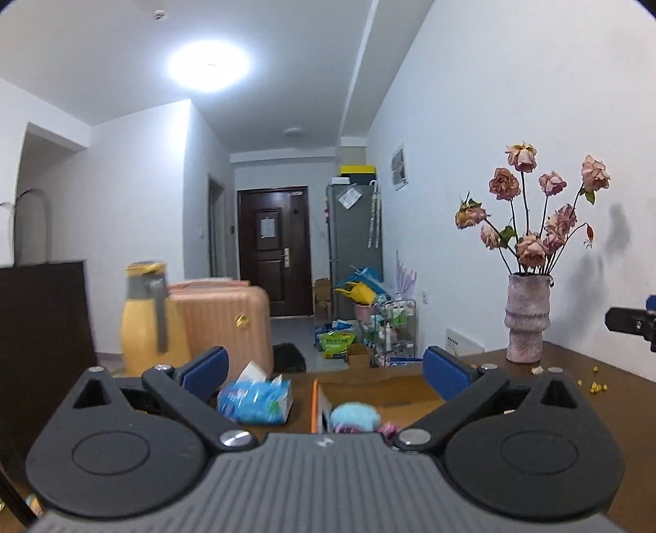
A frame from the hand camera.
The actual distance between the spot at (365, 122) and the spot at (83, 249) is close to 3.51 meters.
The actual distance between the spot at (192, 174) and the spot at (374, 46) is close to 2.16 meters.
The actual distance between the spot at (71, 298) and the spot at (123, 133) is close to 3.21 meters.
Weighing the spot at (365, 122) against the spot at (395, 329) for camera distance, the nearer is the spot at (395, 329).
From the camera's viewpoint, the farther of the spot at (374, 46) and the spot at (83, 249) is the spot at (83, 249).
